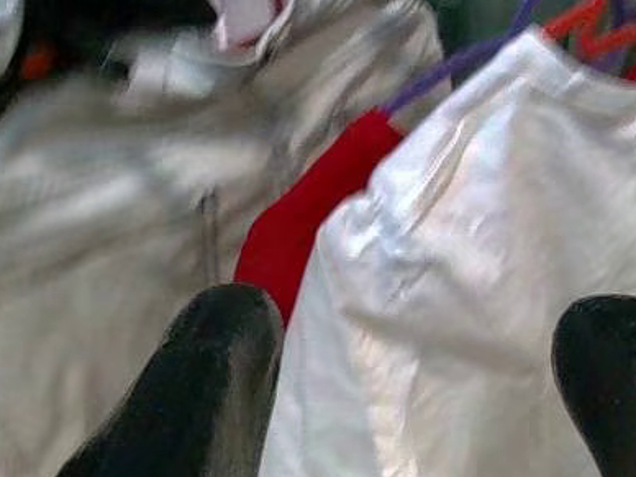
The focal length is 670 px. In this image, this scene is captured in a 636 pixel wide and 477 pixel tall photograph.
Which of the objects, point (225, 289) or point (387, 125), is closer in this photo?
point (225, 289)

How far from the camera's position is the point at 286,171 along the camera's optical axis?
16.62 inches

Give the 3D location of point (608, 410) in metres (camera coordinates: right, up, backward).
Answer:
(0.039, -0.023, -0.085)

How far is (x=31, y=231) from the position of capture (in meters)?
0.340

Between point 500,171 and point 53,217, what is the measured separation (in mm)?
222

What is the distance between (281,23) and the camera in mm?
380

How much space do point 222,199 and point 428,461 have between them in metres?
0.194

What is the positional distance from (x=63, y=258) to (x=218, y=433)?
30.5cm

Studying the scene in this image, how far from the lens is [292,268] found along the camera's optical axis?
31.3 centimetres

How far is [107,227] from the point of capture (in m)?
0.357

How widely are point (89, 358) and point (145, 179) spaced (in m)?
0.101

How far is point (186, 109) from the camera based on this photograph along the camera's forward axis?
1.208 ft

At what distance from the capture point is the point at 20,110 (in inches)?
12.67

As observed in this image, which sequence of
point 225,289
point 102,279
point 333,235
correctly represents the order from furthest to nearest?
point 102,279 > point 333,235 > point 225,289

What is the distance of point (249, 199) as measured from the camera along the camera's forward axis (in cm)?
40.6

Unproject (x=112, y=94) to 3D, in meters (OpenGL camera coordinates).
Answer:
(-0.104, 0.073, -0.344)

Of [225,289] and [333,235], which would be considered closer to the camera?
[225,289]

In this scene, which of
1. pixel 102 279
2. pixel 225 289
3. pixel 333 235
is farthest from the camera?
pixel 102 279

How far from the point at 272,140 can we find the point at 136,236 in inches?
3.99

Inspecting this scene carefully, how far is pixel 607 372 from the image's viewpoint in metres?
0.085

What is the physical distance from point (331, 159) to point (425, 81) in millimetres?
59

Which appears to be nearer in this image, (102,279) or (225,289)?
(225,289)

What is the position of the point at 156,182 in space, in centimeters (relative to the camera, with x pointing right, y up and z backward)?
(-8.7, 3.0, -36.5)
